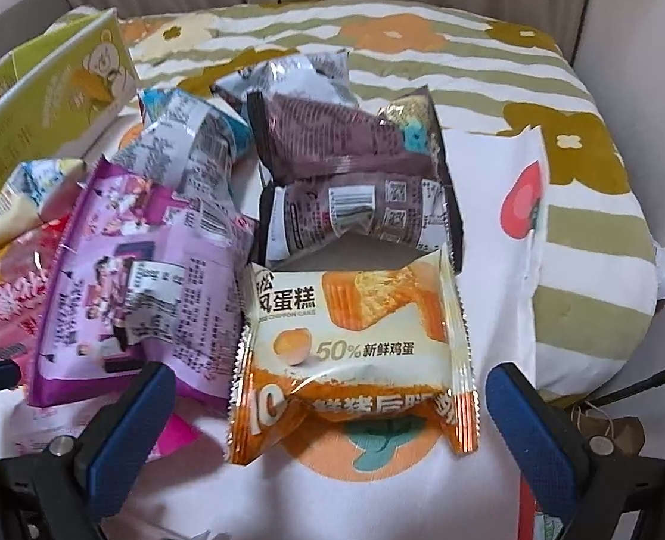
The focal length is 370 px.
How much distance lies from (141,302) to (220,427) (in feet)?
0.266

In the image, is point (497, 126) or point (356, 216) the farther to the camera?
point (497, 126)

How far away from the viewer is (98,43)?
270 millimetres

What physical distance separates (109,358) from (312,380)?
3.35 inches

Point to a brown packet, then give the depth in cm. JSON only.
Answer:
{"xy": [347, 178], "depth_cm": 17.9}

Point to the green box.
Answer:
[13, 136]

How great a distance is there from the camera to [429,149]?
7.36 inches

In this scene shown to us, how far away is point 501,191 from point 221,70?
771mm

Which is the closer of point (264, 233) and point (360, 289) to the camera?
point (360, 289)

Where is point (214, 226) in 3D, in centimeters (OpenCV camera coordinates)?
(-5.8, -2.1, 17.1)

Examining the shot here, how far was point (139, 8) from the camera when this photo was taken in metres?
1.131

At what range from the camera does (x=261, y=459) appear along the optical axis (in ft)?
0.536

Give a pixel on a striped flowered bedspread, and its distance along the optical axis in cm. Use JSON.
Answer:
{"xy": [567, 142], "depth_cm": 51.6}

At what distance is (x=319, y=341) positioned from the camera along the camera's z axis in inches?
5.57

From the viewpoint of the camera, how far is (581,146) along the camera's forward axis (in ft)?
1.651

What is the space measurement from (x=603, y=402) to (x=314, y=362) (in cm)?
59.4

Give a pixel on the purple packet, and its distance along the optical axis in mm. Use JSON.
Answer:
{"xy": [138, 285], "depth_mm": 137}

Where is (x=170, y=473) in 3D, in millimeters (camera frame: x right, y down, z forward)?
(-86, 109, 158)

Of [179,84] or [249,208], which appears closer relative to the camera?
[249,208]

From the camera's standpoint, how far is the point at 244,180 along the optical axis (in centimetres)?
27.0

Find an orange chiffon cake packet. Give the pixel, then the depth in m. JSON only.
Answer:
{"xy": [353, 351], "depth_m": 0.138}

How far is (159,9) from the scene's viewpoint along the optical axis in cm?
115.6
